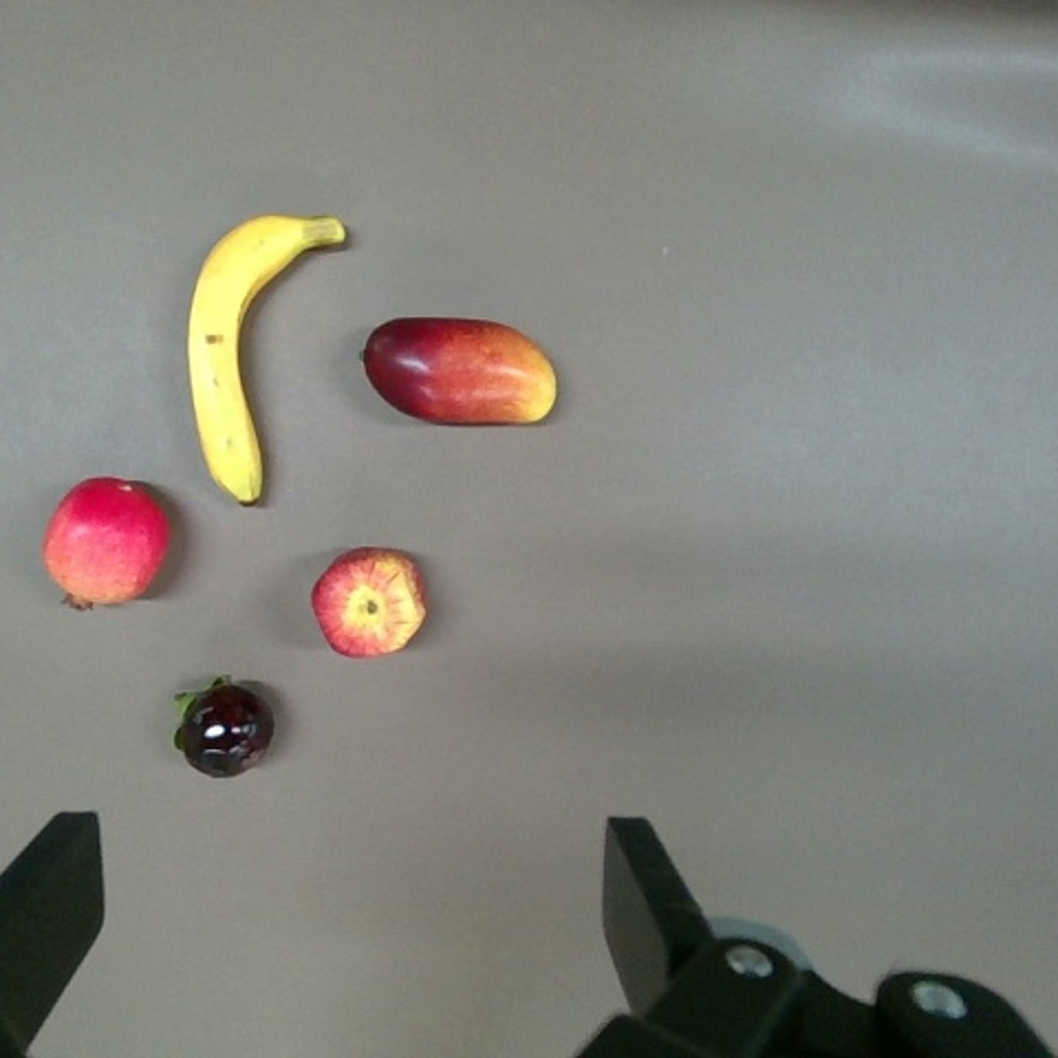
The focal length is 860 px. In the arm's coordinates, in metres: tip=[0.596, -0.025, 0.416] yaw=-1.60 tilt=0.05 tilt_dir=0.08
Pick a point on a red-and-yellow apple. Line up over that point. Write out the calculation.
Red-and-yellow apple: at (366, 596)
Going straight down, the gripper lands at: (393, 614)
Offset right in the image ~ -0.015 m
Offset up in the image ~ 0.012 m
Image right, in the arm's axes = (cos(yaw), sin(yaw)) = (cos(-1.60), sin(-1.60)) = (-0.029, -1.000)
Image up, in the arm's axes = (-sin(yaw), cos(yaw)) = (1.000, -0.029)
Move = offset right * image right + offset up * image up = -0.015 * (-0.029, -1.000) + 0.012 * (1.000, -0.029) = (0.012, 0.015) m
Target = tip + move = (0.596, -0.025) + (0.012, 0.015) = (0.608, -0.010) m
Distance to move = sqrt(0.012**2 + 0.015**2) = 0.019 m
Lined up already (within 0.02 m)? 0.019 < 0.02, so yes
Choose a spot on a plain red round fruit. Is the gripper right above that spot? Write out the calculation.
Plain red round fruit: at (106, 530)
Going straight down, the gripper lands at: (393, 614)
Offset right in the image ~ -0.173 m
Offset up in the image ~ 0.055 m
Image right, in the arm's axes = (cos(yaw), sin(yaw)) = (cos(-1.60), sin(-1.60)) = (-0.029, -1.000)
Image up, in the arm's axes = (-sin(yaw), cos(yaw)) = (1.000, -0.029)
Move = offset right * image right + offset up * image up = -0.173 * (-0.029, -1.000) + 0.055 * (1.000, -0.029) = (0.060, 0.171) m
Target = tip + move = (0.596, -0.025) + (0.060, 0.171) = (0.656, 0.146) m
Distance to move = sqrt(0.060**2 + 0.171**2) = 0.181 m
Lined up (within 0.02 m)? 0.181 >= 0.02, so no
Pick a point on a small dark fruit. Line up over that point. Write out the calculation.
Small dark fruit: at (225, 721)
Going straight down, the gripper lands at: (393, 614)
Offset right in the image ~ -0.109 m
Offset up in the image ~ -0.070 m
Image right, in the arm's axes = (cos(yaw), sin(yaw)) = (cos(-1.60), sin(-1.60)) = (-0.029, -1.000)
Image up, in the arm's axes = (-sin(yaw), cos(yaw)) = (1.000, -0.029)
Move = offset right * image right + offset up * image up = -0.109 * (-0.029, -1.000) + (-0.070) * (1.000, -0.029) = (-0.067, 0.111) m
Target = tip + move = (0.596, -0.025) + (-0.067, 0.111) = (0.529, 0.086) m
Distance to move = sqrt((-0.067)**2 + 0.111**2) = 0.130 m
Lined up already (within 0.02 m)? 0.130 >= 0.02, so no
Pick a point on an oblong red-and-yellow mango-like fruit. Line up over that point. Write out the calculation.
Oblong red-and-yellow mango-like fruit: at (459, 373)
Going straight down, the gripper lands at: (393, 614)
Offset right in the image ~ 0.044 m
Offset up in the image ~ 0.146 m
Image right, in the arm's axes = (cos(yaw), sin(yaw)) = (cos(-1.60), sin(-1.60)) = (-0.029, -1.000)
Image up, in the arm's axes = (-sin(yaw), cos(yaw)) = (1.000, -0.029)
Move = offset right * image right + offset up * image up = 0.044 * (-0.029, -1.000) + 0.146 * (1.000, -0.029) = (0.145, -0.048) m
Target = tip + move = (0.596, -0.025) + (0.145, -0.048) = (0.741, -0.073) m
Distance to move = sqrt(0.145**2 + (-0.048)**2) = 0.153 m
Lined up already (within 0.02 m)? 0.153 >= 0.02, so no
